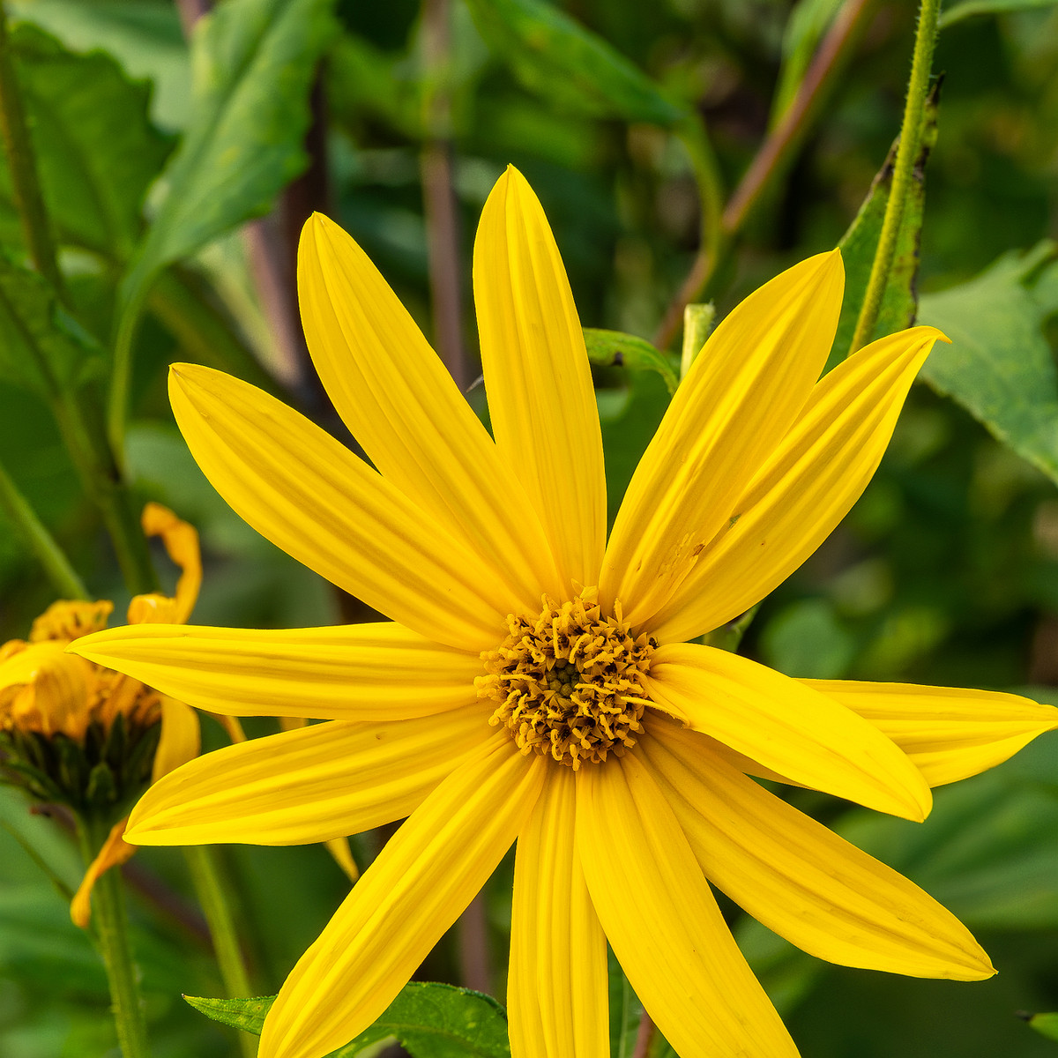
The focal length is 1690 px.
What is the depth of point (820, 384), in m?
0.14
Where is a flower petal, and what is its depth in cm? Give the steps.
Pixel: (540, 376)
Edges: (499, 179), (582, 582)
Span in the image = sqrt((582 - 499)^2 + (582 - 179)^2) = 411 px
Actual span ≈ 3.7 cm
Distance from the camera = focal length * actual span / span in the image = 1690 * 3.7 / 411 = 15.2 cm
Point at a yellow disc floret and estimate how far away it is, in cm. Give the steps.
Pixel: (568, 681)
Edges: (483, 654), (644, 707)
Span in the image = sqrt((644 - 483)^2 + (707 - 654)^2) = 169 px
Actual span ≈ 1.6 cm
Distance from the camera = focal length * actual span / span in the image = 1690 * 1.6 / 169 = 16.0 cm
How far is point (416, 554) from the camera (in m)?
0.15
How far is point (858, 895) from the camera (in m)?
0.14
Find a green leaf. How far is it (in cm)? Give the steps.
Pixel: (868, 244)
Edges: (830, 369), (937, 84)
Span in the image = sqrt((937 - 830)^2 + (369 - 84)^2) = 304 px
Actual span ≈ 3.0 cm
Distance from the camera = focal length * actual span / span in the image = 1690 * 3.0 / 304 = 16.7 cm
